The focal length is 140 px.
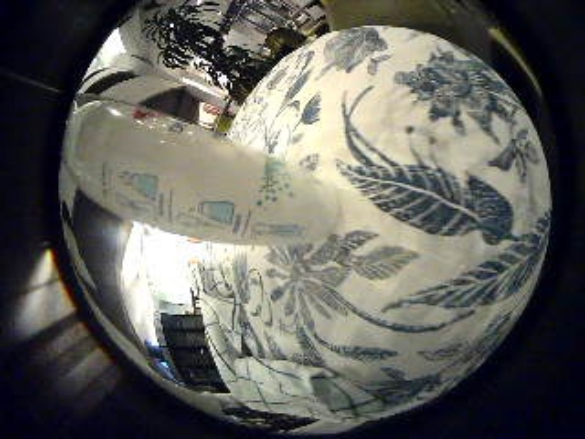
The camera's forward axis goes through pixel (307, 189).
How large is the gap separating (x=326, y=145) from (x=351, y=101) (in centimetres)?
4.2

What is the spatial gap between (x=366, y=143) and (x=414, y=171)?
0.034 meters

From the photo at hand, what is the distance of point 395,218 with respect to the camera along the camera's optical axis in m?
0.063

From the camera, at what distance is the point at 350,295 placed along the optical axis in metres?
0.067

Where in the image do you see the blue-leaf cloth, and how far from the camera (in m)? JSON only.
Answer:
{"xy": [428, 202], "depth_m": 0.053}

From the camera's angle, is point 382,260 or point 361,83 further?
point 361,83

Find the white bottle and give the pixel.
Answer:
(181,198)

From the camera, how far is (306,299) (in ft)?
0.283

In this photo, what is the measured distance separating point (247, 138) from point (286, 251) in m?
0.244

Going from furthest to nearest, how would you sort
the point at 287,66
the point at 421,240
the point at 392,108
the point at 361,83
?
the point at 287,66
the point at 361,83
the point at 392,108
the point at 421,240

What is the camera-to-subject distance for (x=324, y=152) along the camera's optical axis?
106 millimetres

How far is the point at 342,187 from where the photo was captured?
0.291 feet

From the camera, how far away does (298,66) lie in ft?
0.601

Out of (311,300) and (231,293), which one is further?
(231,293)

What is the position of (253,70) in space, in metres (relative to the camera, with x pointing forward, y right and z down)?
(1.098, -0.603, -1.191)

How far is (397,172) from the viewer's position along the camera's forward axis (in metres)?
0.066

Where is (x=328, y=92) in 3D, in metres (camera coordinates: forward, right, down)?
(0.119, 0.017, -0.091)

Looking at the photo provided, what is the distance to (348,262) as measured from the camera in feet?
0.243
